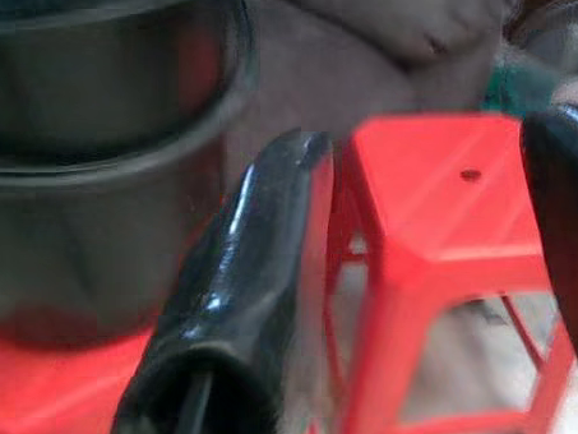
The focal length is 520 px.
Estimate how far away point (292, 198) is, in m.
0.069
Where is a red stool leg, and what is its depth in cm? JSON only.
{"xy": [391, 333], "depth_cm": 59.1}
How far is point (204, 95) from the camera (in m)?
0.341
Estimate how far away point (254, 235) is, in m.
0.062
